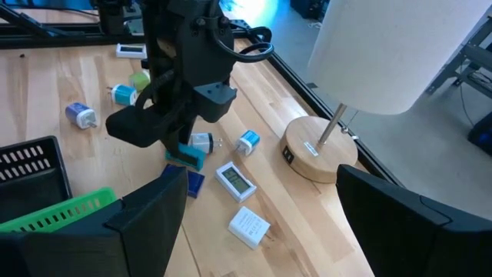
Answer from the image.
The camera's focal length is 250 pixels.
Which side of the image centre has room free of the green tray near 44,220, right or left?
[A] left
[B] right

B

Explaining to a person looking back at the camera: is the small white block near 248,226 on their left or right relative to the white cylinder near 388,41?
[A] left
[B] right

B

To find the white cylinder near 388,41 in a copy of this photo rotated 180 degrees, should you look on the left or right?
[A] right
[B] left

B

